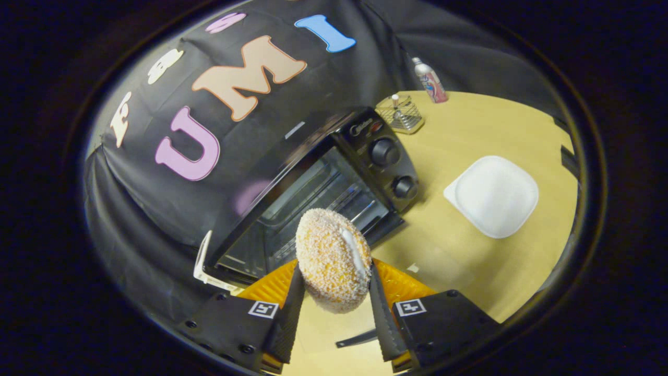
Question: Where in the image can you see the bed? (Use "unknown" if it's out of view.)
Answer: unknown

Question: The round sugar-crusted pastry — depth? (Use "unknown" if it's out of view.)
Answer: 10.8cm

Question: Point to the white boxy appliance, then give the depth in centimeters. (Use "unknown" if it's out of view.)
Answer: unknown

